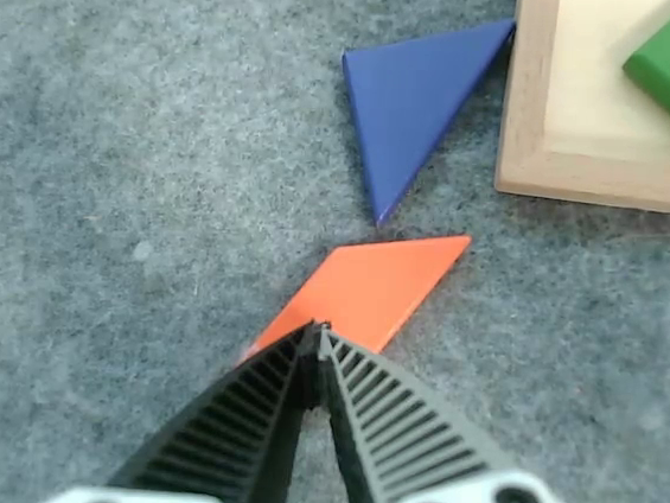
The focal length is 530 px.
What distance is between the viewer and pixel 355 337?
13.0 cm

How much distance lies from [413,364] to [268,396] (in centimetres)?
4.5

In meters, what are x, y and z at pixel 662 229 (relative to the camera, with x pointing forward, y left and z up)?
(0.134, -0.083, 0.006)

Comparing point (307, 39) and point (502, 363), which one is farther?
point (307, 39)

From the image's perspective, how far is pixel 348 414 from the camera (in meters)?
0.095

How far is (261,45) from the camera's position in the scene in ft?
0.514

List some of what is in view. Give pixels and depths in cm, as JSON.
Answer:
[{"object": "square wooden tray", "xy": [527, 118], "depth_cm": 13.5}, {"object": "orange parallelogram", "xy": [378, 291], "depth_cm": 13.1}, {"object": "dark blue triangle", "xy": [414, 94], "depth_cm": 13.9}]

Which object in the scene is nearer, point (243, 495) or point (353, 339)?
point (243, 495)

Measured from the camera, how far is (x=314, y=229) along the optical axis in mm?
145

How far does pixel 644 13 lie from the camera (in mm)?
142

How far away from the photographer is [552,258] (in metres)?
0.136

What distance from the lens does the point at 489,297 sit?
0.136 meters

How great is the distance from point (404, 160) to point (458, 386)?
0.059 m

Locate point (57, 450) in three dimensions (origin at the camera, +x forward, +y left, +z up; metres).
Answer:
(0.143, 0.073, -0.052)

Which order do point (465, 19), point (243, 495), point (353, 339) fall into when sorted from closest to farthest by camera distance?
point (243, 495) → point (353, 339) → point (465, 19)

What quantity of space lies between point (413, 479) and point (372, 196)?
0.075 m

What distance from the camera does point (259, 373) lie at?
0.112 m

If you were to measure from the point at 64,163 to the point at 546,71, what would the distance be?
0.135 meters
